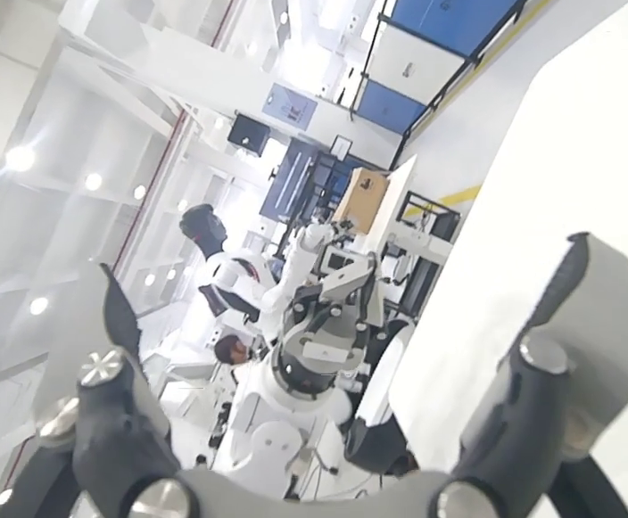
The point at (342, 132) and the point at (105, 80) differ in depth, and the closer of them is the point at (105, 80).
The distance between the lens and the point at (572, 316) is 8 cm.
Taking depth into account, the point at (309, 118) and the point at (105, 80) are 200 cm apart.
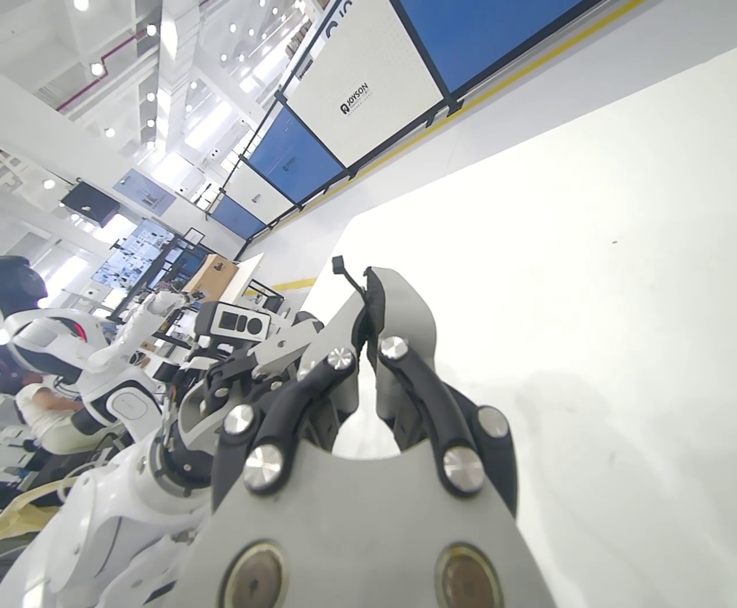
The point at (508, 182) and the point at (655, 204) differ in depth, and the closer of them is the point at (655, 204).
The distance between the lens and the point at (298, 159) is 322 cm.
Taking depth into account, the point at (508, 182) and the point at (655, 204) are 18 cm apart.
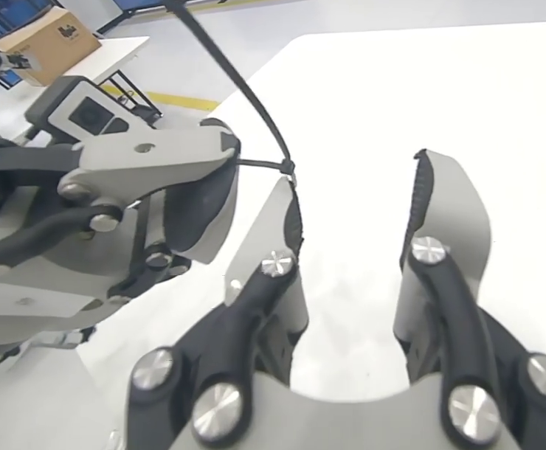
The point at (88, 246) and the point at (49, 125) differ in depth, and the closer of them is the point at (88, 246).
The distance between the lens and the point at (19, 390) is 157 cm.
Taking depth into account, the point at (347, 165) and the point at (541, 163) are 20 cm apart.
